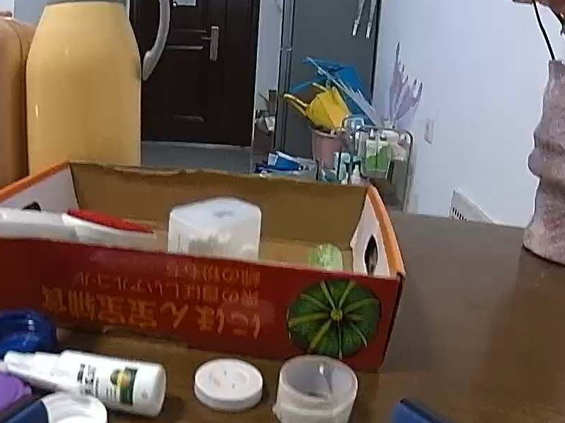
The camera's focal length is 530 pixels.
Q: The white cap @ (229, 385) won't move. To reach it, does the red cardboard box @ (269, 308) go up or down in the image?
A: Down
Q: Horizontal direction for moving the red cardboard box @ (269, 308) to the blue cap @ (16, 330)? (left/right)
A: Left
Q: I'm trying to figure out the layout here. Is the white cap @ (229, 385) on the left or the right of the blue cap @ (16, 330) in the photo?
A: Right
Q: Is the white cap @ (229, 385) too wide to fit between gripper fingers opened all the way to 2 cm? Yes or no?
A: Yes
